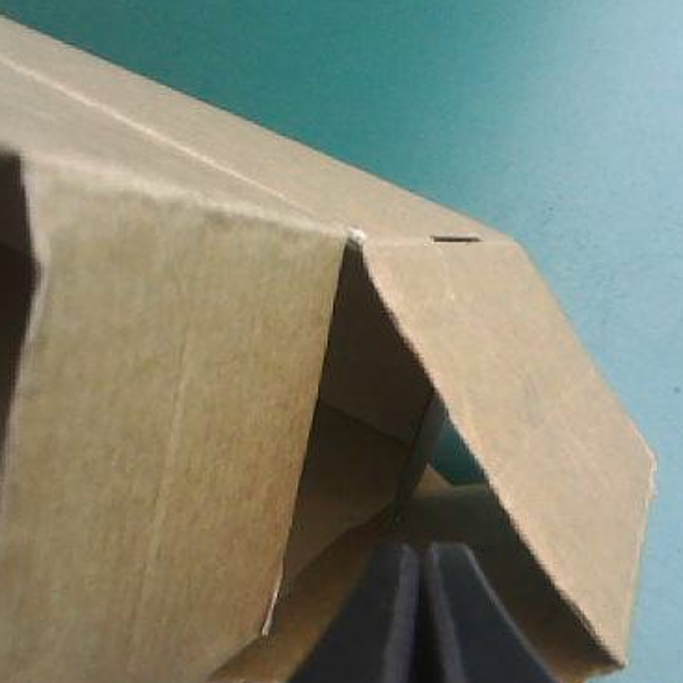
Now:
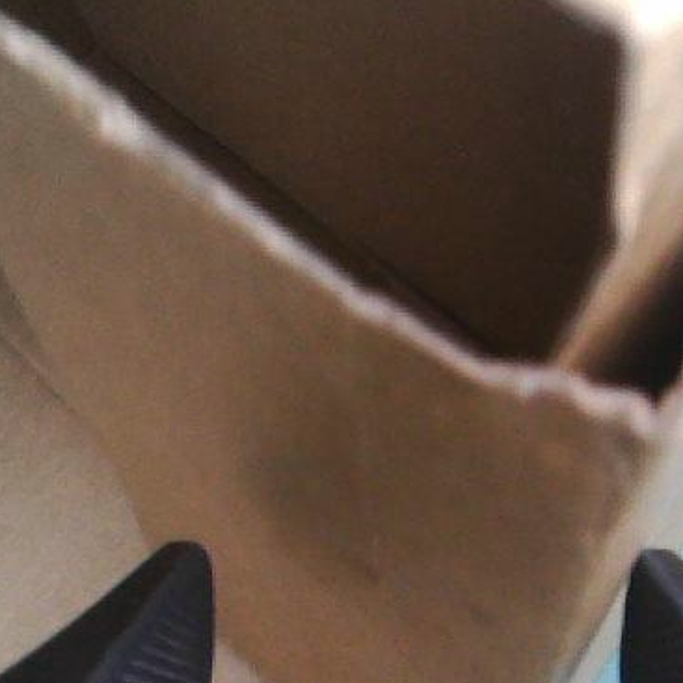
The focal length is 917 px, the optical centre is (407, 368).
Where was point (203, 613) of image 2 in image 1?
on the gripper
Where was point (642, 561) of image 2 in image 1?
on the gripper
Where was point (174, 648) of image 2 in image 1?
on the gripper
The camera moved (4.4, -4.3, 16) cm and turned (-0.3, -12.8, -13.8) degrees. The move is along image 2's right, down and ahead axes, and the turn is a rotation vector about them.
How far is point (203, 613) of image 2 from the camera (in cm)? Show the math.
Same point in image 1: it moves with the camera, so can't triangulate
Depth by eye ≈ 11.6 cm
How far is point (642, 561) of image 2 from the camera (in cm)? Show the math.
Same point in image 1: it moves with the camera, so can't triangulate
Depth by eye ≈ 11.4 cm
